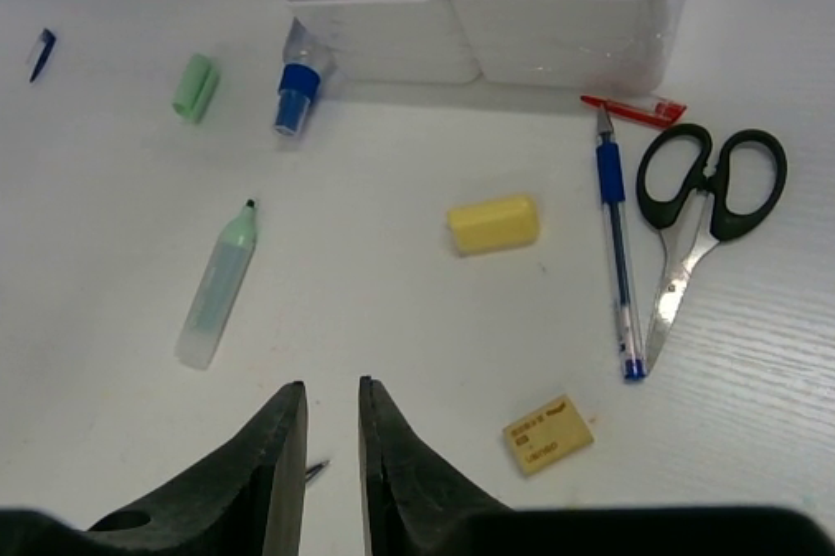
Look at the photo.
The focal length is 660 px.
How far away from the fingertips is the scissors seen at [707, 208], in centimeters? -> 21.9cm
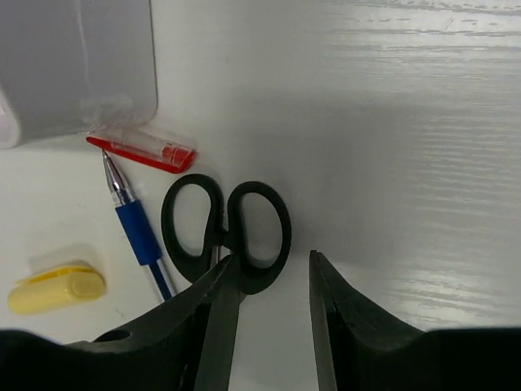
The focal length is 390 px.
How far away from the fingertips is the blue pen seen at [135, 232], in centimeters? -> 6.8cm
